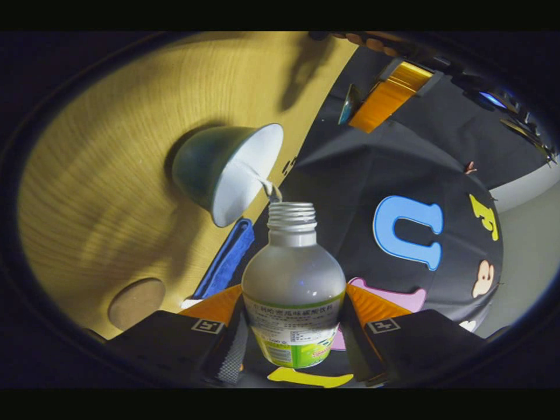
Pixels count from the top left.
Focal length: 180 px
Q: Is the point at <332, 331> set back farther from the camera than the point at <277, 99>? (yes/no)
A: no
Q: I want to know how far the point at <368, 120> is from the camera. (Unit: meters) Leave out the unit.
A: 0.152
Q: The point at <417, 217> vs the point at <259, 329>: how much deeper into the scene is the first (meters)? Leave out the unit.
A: 0.358
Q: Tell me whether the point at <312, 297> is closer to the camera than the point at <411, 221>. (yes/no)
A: yes
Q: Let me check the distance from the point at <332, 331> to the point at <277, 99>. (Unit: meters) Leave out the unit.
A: 0.291
